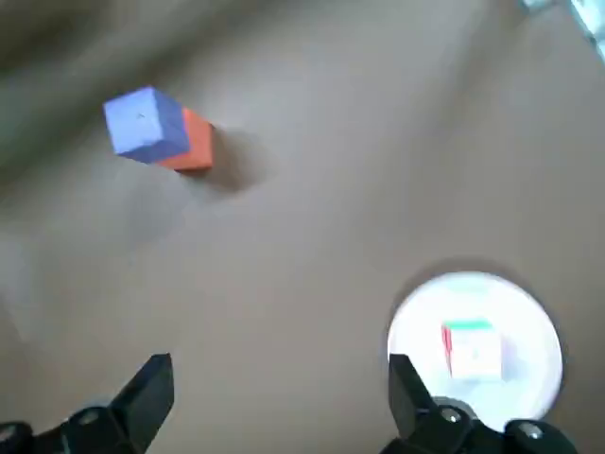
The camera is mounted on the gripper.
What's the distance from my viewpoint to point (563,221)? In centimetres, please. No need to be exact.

42 cm.

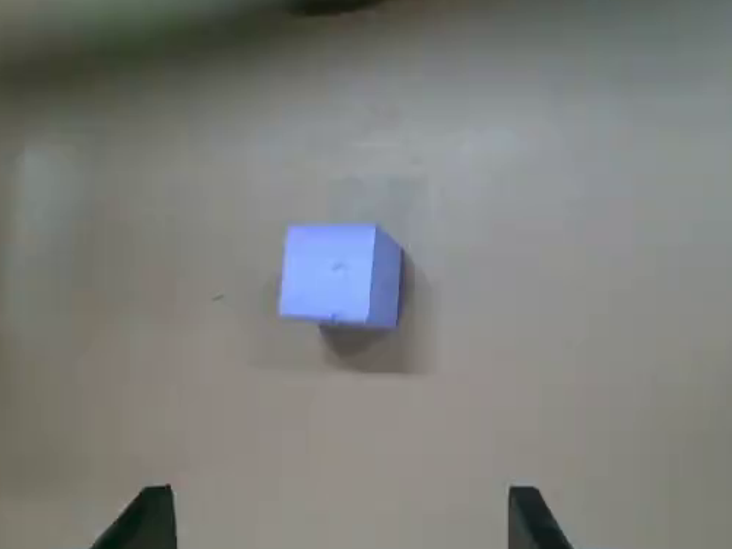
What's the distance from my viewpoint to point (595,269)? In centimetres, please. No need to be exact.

35 cm.

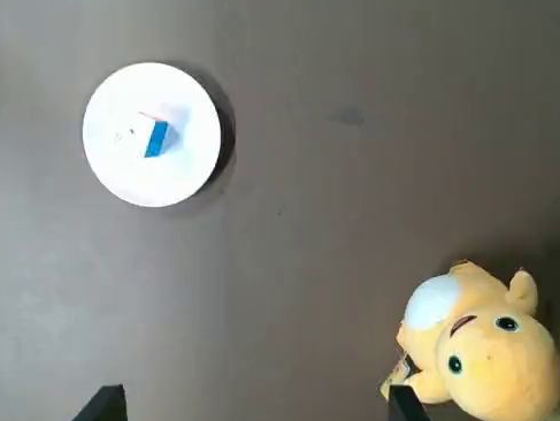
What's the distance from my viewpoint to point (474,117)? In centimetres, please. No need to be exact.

58 cm.

